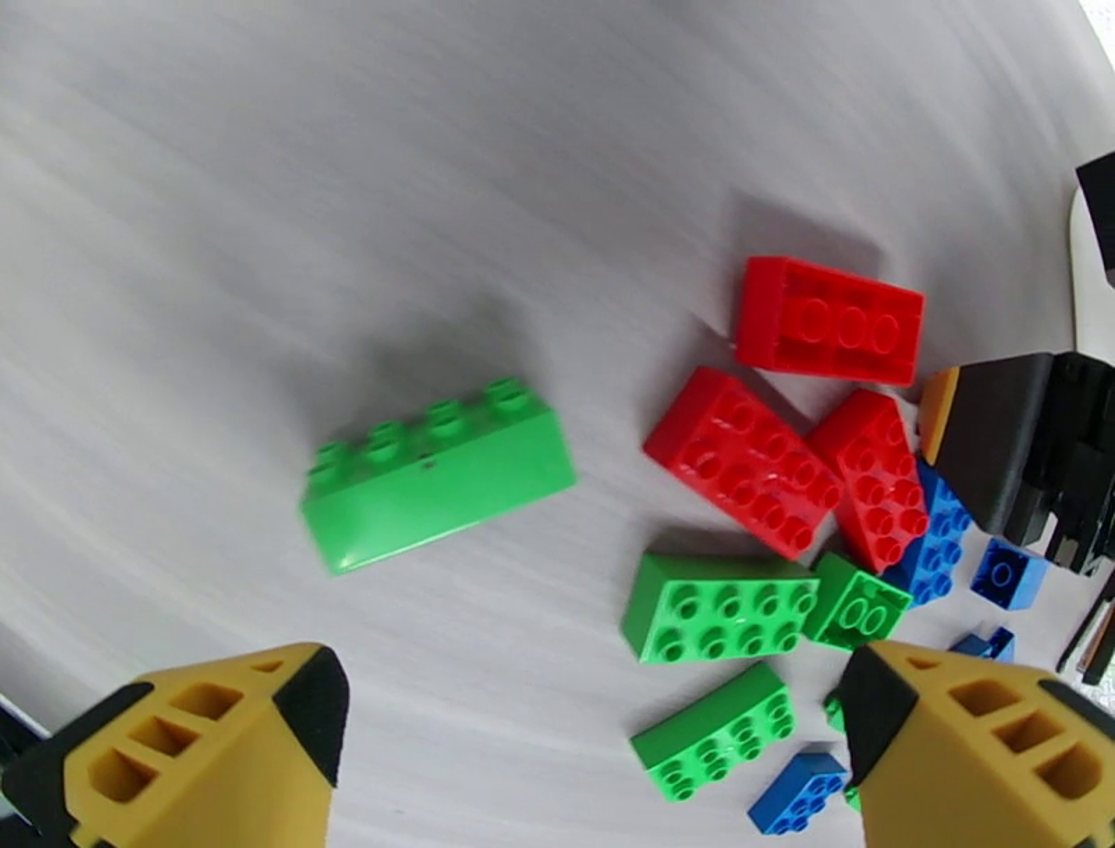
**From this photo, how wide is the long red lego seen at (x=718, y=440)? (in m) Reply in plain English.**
The breadth of the long red lego seen at (x=718, y=440) is about 0.031m.

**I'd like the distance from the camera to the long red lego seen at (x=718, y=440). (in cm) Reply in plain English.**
The long red lego seen at (x=718, y=440) lies at roughly 16.1cm from the camera.

